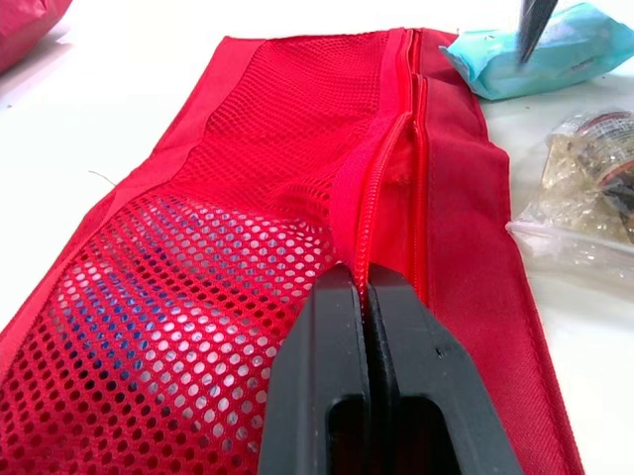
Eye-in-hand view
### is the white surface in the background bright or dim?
very bright

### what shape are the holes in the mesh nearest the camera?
roundish

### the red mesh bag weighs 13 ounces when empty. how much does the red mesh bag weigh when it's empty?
13 ounces

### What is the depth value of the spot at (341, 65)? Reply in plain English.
Looking through the camera, the spot at (341, 65) is about 22.9 centimetres away.

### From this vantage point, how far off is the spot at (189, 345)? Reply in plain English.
Measured from the camera, the spot at (189, 345) is 9.8 centimetres away.

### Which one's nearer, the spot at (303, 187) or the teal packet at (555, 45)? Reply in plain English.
Of the teal packet at (555, 45) and the spot at (303, 187), the one nearer the lens is the spot at (303, 187).

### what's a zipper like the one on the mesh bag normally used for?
opening and closing it

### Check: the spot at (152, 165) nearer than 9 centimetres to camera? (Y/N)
N

